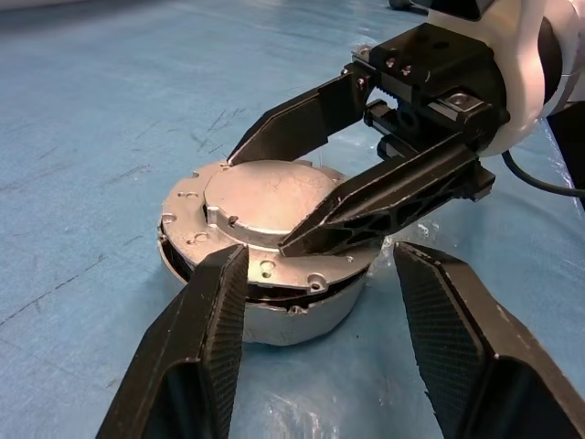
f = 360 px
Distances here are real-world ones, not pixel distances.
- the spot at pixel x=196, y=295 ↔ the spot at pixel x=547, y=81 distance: 161 mm
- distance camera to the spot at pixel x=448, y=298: 73 mm
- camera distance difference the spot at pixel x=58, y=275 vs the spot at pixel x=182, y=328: 98 mm
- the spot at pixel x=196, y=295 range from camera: 75 mm
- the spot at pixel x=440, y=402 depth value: 78 mm
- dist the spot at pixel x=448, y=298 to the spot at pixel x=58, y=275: 170 mm
